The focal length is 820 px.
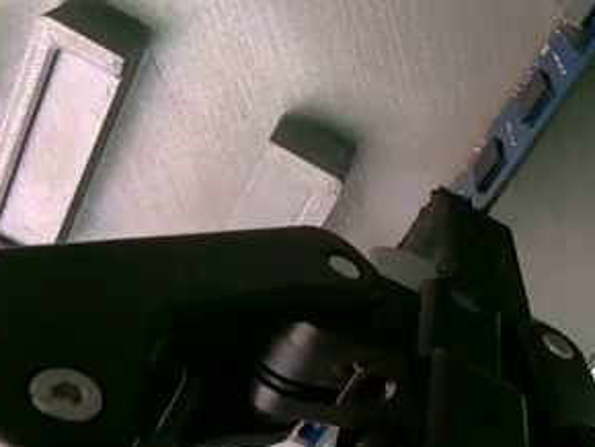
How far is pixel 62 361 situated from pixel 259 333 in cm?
3.2

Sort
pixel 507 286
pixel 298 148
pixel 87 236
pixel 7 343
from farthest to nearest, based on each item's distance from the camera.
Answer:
pixel 87 236, pixel 298 148, pixel 507 286, pixel 7 343

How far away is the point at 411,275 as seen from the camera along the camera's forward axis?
128 mm

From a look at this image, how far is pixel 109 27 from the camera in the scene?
0.547 feet

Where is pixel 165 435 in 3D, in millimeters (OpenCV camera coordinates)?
(-16, 26, 100)

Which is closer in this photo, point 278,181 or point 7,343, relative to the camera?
point 7,343

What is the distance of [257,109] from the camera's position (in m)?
0.17

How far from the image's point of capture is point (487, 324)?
115mm

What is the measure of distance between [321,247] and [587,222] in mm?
81

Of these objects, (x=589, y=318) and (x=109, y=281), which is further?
(x=589, y=318)

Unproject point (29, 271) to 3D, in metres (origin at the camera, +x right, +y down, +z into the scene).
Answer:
(-0.028, 0.005, 0.088)

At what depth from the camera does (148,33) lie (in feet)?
0.56

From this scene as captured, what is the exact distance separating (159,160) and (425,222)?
64 millimetres

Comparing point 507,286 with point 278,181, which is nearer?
point 507,286

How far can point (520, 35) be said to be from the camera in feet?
0.52

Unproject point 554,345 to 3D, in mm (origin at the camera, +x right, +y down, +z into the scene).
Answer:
(40, 19, 123)

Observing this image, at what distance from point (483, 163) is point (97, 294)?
0.309 feet

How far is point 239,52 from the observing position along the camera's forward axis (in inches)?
6.63

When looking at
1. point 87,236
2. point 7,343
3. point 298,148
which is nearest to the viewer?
point 7,343

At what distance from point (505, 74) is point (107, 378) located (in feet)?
0.36

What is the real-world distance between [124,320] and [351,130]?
9.4cm

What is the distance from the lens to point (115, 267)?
3.72 inches

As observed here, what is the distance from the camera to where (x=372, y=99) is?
0.17m
